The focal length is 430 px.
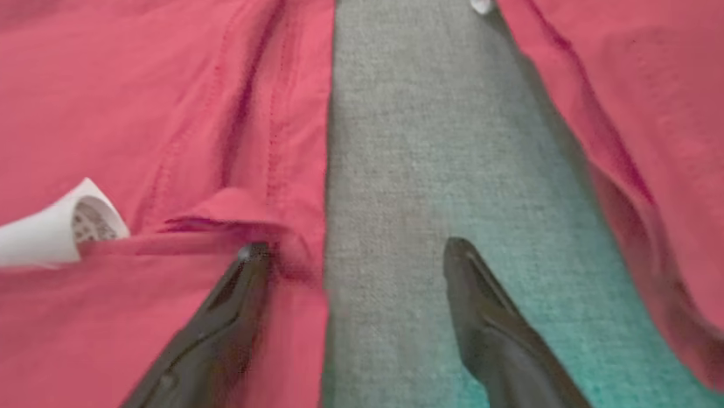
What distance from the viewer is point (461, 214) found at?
0.111 meters

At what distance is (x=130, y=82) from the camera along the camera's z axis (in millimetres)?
145

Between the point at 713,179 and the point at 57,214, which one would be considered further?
the point at 57,214

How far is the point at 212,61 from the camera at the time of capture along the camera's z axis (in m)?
0.146

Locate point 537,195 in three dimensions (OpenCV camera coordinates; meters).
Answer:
(0.045, -0.002, 0.113)

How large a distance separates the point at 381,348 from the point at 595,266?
54 millimetres

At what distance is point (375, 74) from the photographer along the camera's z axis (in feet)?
0.462

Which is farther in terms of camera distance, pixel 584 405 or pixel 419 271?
pixel 419 271

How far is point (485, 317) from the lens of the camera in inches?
3.18

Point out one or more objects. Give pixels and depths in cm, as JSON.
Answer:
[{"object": "garment", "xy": [9, 87], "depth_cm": 14.9}]

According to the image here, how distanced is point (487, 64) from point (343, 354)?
0.101m

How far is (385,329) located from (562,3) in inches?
3.49

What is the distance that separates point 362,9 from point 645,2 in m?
0.093

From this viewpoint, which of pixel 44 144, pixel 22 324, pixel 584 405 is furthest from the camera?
pixel 44 144

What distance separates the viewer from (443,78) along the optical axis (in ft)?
0.453

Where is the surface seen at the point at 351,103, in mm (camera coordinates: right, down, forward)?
(-3, -31, 134)

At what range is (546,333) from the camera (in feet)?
0.308

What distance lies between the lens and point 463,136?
125mm
